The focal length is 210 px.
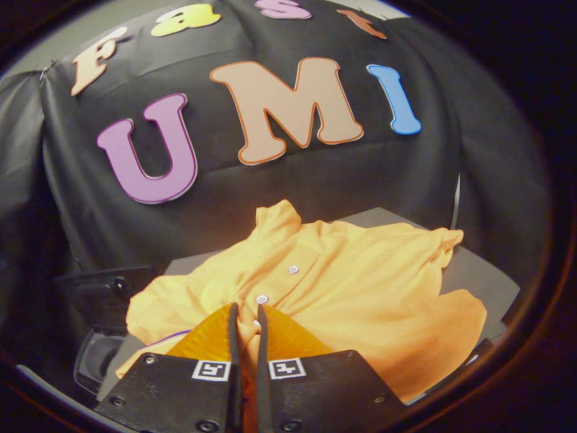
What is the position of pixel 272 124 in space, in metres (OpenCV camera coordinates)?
(-0.031, -0.254, 0.453)

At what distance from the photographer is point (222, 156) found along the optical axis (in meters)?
0.47

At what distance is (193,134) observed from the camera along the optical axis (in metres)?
0.43

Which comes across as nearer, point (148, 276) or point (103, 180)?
point (148, 276)

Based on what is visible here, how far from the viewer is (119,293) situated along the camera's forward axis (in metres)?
0.28

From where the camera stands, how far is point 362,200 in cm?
59.1

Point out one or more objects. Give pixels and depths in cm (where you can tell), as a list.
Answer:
- dark washing machine [101,329]: 30.2 cm
- orange shirt [347,285]

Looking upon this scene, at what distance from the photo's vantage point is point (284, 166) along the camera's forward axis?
50.6cm

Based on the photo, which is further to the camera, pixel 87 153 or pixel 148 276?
pixel 87 153

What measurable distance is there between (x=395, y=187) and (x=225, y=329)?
25.72 inches

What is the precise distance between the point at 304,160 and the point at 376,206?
0.28 meters

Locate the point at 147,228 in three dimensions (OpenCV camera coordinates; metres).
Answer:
(-0.410, 0.037, 0.506)

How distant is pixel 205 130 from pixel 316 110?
28.3cm

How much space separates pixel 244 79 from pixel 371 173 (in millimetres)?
448

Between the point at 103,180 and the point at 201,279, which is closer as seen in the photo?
the point at 201,279

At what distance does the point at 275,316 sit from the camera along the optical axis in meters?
0.12

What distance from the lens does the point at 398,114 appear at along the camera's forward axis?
50.5 centimetres

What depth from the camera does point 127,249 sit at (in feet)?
1.66
